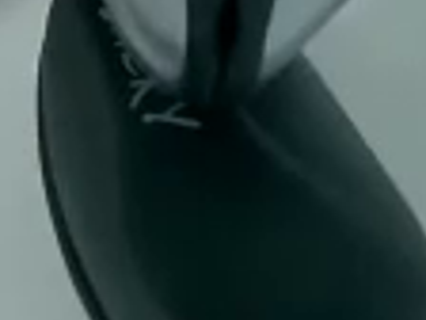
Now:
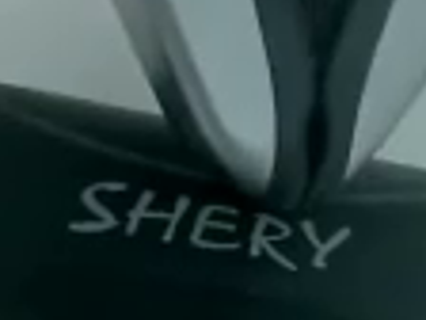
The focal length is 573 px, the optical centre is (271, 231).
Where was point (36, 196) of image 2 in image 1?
moved
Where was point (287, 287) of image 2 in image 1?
moved
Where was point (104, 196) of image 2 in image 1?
moved
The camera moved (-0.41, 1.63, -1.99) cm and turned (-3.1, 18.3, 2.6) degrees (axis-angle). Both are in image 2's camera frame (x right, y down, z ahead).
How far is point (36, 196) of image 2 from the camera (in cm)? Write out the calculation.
Match in image 1: it moved, so can't triangulate
Estimated depth ≈ 9.7 cm
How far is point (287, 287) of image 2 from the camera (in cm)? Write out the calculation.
Match in image 1: it moved, so can't triangulate
Estimated depth ≈ 9.6 cm
